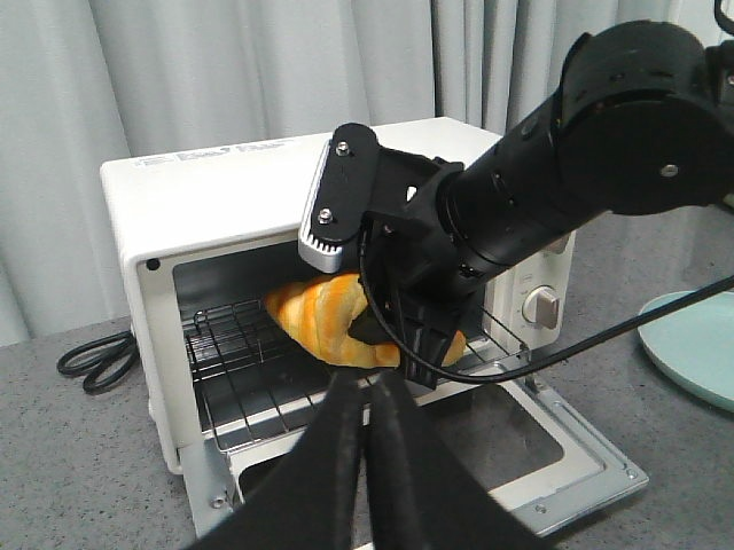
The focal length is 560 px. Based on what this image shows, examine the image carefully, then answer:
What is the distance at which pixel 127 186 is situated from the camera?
42.6cm

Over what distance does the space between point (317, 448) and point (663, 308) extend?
10.18 inches

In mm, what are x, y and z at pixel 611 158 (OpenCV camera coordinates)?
(87, -33, 204)

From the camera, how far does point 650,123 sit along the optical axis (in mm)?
189

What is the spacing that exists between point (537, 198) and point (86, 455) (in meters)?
0.410

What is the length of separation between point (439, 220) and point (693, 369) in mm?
379

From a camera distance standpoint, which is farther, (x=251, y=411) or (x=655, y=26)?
(x=251, y=411)

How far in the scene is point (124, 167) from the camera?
0.466 m

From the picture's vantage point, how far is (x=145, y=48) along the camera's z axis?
57.6 centimetres

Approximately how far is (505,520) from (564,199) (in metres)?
0.184

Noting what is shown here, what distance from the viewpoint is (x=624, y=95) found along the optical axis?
19.0cm

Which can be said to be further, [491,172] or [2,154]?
[2,154]

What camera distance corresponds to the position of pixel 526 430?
436 mm

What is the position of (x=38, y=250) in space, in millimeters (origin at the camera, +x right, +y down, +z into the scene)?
(-339, -2, 587)

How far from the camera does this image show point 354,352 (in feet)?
1.292

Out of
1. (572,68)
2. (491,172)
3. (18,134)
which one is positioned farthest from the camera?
(18,134)

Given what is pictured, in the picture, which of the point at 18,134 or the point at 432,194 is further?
the point at 18,134

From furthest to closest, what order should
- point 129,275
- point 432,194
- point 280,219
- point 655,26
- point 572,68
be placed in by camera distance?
point 280,219, point 129,275, point 432,194, point 572,68, point 655,26

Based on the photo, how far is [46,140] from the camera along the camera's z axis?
0.547m

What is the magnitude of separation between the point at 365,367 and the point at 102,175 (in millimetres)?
263

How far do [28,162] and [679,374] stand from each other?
0.634 metres

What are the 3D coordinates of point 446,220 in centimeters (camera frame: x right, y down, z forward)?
(3.9, -1.5, 27.7)

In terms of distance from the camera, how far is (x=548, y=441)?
1.373 feet
